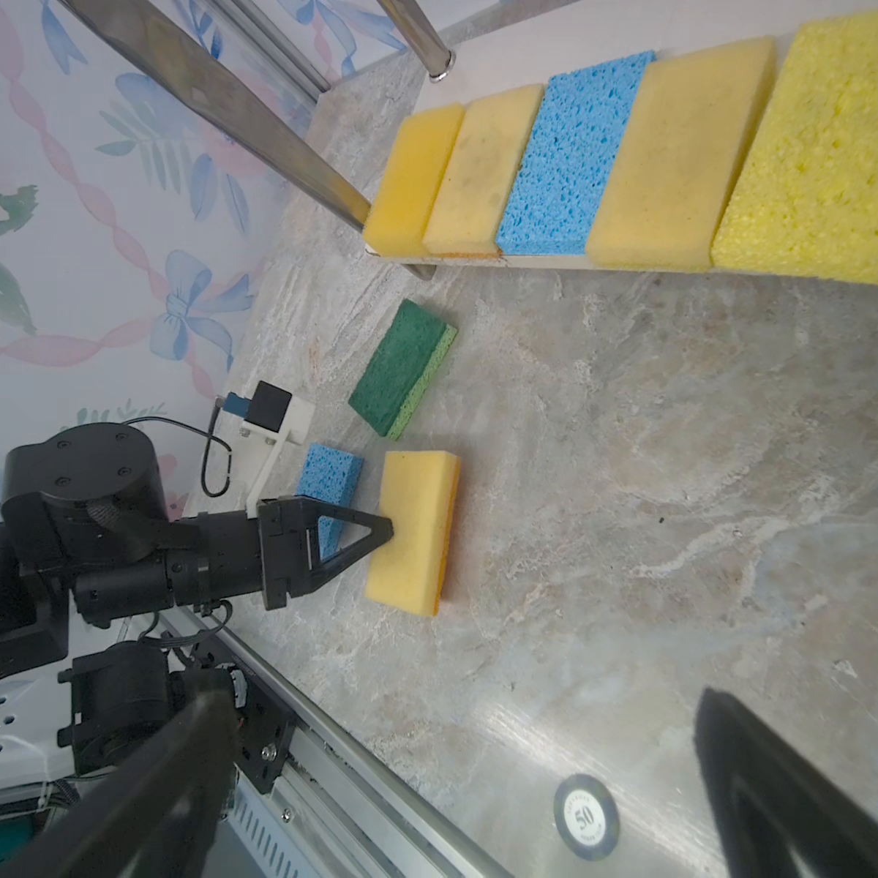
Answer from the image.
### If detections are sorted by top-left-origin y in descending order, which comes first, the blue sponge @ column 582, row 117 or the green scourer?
The green scourer.

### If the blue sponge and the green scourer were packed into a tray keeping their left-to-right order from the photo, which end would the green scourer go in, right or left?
Left.

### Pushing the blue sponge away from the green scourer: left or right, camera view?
Right.

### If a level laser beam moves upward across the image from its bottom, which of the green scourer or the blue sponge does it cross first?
The green scourer.

